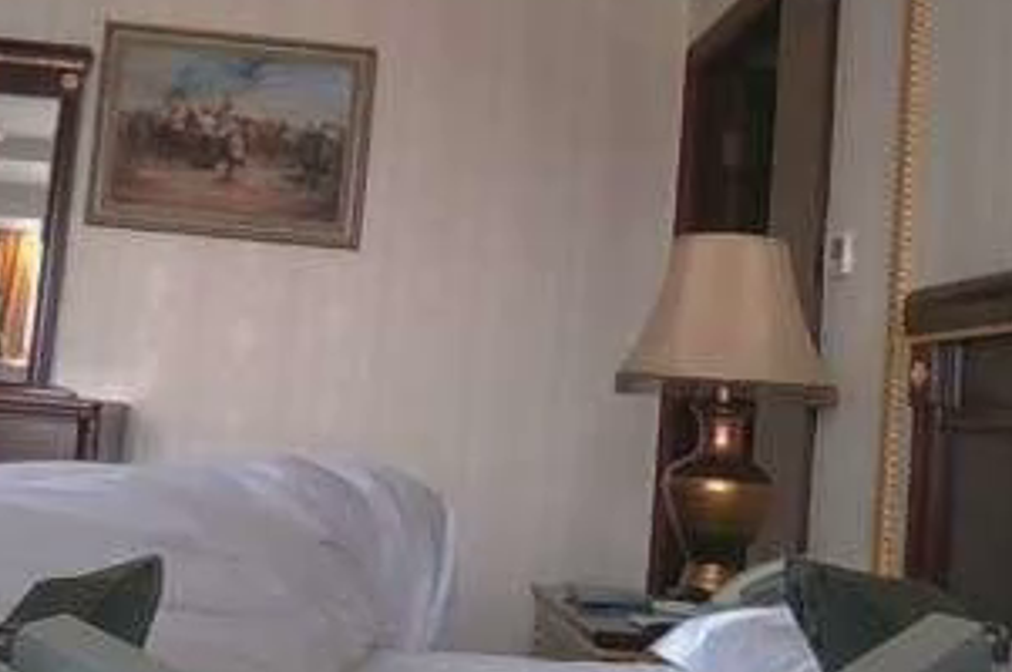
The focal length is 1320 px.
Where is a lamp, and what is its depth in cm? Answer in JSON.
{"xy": [731, 330], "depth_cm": 239.7}
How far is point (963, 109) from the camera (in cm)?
211.3
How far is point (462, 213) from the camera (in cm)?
372.5
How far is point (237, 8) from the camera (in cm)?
373.8
